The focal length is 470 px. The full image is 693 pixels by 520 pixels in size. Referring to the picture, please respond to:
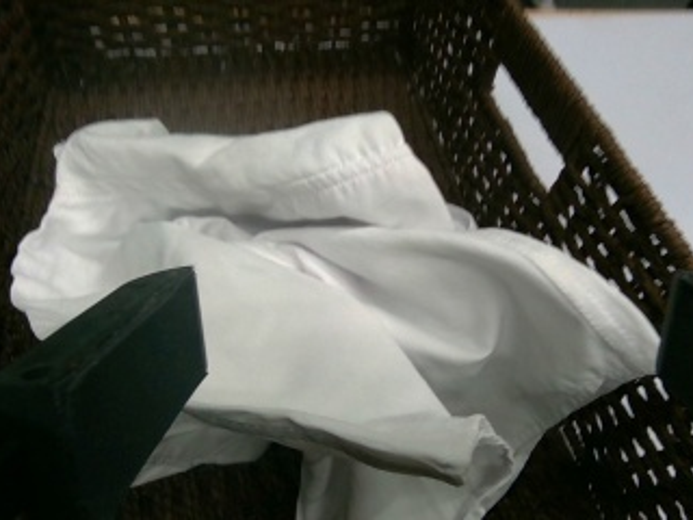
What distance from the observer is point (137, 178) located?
227 millimetres

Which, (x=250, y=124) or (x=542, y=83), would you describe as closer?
(x=542, y=83)

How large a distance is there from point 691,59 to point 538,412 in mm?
440

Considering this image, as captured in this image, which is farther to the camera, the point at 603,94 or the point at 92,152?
the point at 603,94

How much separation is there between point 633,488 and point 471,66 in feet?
0.80

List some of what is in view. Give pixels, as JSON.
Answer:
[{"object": "white cloth", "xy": [341, 293]}]

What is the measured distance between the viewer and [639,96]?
39.0 centimetres

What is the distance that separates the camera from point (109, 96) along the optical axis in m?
0.33

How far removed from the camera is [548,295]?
0.17 metres

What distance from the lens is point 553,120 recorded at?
8.49 inches

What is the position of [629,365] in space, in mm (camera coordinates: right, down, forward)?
(101, 38, 160)

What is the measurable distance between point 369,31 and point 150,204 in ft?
0.76

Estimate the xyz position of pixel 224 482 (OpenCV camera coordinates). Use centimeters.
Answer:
(-5.4, 9.9, 21.3)

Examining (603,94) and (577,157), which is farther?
(603,94)

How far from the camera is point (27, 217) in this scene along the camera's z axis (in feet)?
0.90

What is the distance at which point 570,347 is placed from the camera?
0.545 feet

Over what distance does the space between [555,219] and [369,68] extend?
0.22 metres

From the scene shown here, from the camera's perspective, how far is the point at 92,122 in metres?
0.32
